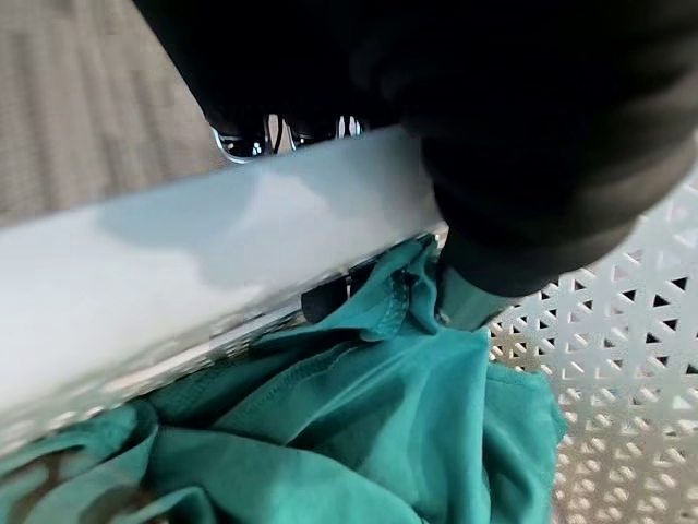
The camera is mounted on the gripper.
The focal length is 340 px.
Okay, pixel (224,467) versus pixel (402,151): which one's closer to the camera?
Answer: pixel (402,151)
I'm trying to tell which is farther from the camera, pixel (87,495) or pixel (260,317).
Answer: pixel (87,495)
Quick sanity check: pixel (67,431) more than 20 cm out from the camera?
Answer: no
Which one's nearer, pixel (115,48) or pixel (171,382)?
Answer: pixel (171,382)
Pixel (402,151) from pixel (171,382), distance in centimeters?
Answer: 12.2
